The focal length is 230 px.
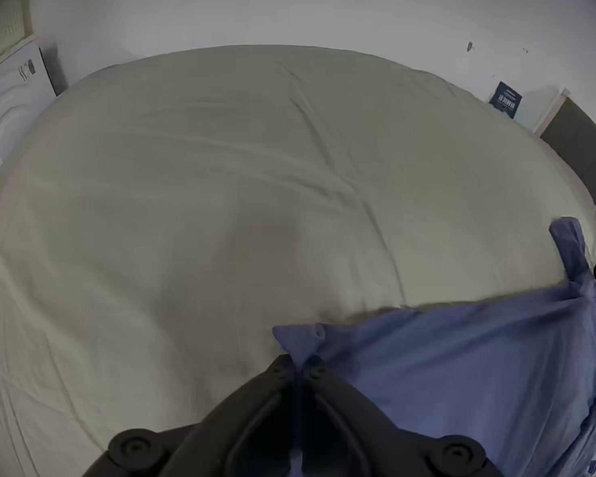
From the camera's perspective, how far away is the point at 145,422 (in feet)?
0.274

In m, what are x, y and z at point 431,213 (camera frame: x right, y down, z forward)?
(0.120, -0.025, 0.184)

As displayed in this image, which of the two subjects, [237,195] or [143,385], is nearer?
[143,385]

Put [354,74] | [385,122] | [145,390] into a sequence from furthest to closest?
[354,74] > [385,122] > [145,390]

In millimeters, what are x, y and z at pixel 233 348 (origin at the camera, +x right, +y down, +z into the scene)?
(-36, 61, 114)

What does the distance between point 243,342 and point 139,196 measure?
14.7 cm

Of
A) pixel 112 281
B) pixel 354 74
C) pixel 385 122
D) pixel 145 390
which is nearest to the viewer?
pixel 145 390

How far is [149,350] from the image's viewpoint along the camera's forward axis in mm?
107

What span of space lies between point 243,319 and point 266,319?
0.013 m

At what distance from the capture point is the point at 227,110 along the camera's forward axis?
24.3 cm

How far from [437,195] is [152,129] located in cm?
32.1

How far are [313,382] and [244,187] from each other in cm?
14.5

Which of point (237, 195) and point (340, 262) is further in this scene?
point (237, 195)

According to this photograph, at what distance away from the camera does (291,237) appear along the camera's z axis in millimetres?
154

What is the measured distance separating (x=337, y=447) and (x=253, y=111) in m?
0.298

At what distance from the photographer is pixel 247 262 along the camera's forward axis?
0.464 ft

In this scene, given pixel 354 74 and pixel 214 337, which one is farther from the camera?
pixel 354 74

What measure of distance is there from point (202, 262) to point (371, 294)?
111 mm

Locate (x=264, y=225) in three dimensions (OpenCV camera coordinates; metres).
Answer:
(-0.023, -0.009, 0.157)

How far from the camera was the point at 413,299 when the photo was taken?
0.139 m

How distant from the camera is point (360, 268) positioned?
5.79 inches

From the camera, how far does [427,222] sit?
0.581 ft

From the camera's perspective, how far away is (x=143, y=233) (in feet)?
0.475
